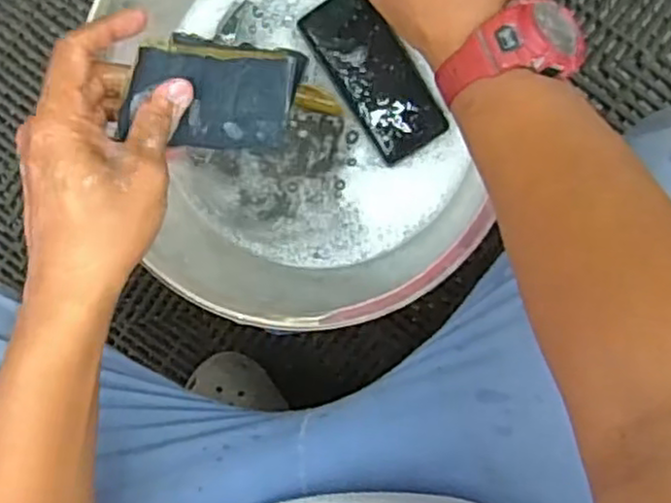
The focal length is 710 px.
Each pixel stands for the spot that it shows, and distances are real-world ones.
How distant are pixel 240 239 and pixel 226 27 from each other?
7.07 inches

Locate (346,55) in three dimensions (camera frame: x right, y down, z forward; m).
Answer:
(0.009, -0.159, 0.570)

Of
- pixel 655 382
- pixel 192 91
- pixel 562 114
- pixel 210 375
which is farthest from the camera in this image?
pixel 210 375

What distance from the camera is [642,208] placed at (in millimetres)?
303

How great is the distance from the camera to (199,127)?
444mm

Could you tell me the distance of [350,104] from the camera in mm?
582

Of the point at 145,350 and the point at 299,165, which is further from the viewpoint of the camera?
the point at 145,350

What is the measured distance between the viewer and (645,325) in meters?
0.269

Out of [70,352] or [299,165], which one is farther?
[299,165]

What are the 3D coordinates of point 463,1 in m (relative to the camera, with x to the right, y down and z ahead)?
(0.073, -0.142, 0.397)

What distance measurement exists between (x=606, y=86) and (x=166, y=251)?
1.627 ft

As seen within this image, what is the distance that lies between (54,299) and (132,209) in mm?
61

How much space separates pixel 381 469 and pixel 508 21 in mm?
288

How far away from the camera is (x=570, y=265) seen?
303mm

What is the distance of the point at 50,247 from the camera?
0.375m

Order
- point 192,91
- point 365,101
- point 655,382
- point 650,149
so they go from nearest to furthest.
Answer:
point 655,382, point 192,91, point 650,149, point 365,101

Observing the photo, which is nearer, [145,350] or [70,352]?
[70,352]

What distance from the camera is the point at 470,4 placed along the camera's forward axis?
1.305ft

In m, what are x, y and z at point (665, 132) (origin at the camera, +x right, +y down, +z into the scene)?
(0.217, -0.079, 0.467)

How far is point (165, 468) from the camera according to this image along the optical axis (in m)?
0.476

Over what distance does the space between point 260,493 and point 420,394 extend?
0.123 metres

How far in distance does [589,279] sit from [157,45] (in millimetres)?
265

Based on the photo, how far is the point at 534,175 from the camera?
1.119 feet
